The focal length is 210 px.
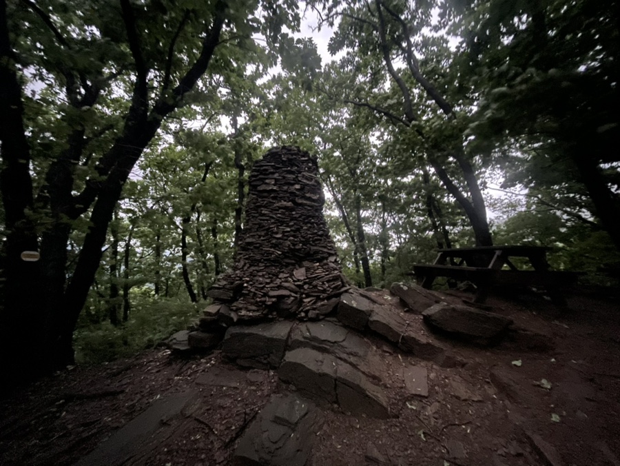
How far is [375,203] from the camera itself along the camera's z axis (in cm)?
1377

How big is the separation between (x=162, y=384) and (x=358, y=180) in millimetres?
10620

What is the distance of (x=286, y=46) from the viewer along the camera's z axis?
141 inches

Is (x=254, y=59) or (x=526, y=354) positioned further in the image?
(x=254, y=59)

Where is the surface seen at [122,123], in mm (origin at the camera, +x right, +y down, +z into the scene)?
(-3772, -2208, 4281)

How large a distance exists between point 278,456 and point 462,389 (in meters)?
2.42

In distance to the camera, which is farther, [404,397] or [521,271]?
[521,271]

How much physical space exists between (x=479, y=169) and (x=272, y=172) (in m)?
7.92

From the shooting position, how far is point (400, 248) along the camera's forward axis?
10703 mm

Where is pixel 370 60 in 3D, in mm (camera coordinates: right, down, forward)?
(2377, -6727, 8305)

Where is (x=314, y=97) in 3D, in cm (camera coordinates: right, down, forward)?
(19, -588, 926)

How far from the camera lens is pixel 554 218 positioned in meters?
6.28

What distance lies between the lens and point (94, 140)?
11.3 ft

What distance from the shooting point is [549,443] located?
82.4 inches

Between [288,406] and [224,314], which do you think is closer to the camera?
[288,406]

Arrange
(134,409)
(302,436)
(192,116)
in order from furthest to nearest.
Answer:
(192,116)
(134,409)
(302,436)

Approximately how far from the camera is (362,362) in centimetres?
313

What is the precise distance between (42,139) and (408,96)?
8705 millimetres

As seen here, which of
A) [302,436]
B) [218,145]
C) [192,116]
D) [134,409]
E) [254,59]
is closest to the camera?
[302,436]

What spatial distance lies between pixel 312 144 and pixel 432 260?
8.25 meters

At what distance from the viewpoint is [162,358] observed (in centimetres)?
394

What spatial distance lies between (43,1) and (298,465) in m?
7.13

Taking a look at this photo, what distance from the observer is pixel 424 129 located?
4988 millimetres
